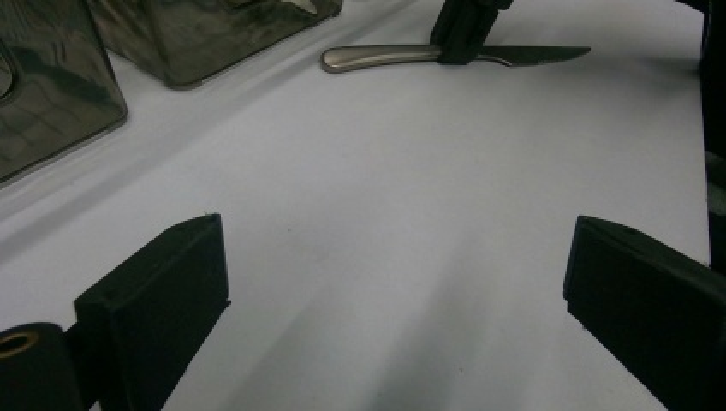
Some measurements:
Give me the range from the camera to point column 208, row 67.
19.7 centimeters
Please identify which of point column 523, row 334 and point column 492, row 211 is nearest the camera.
point column 523, row 334
Quick one: point column 101, row 124 nearer the lens than point column 321, row 276?
no
Which is closer: point column 649, row 331, point column 213, row 153?
point column 649, row 331
How far is point column 321, row 276 located from point column 101, row 124?
12.2 centimeters
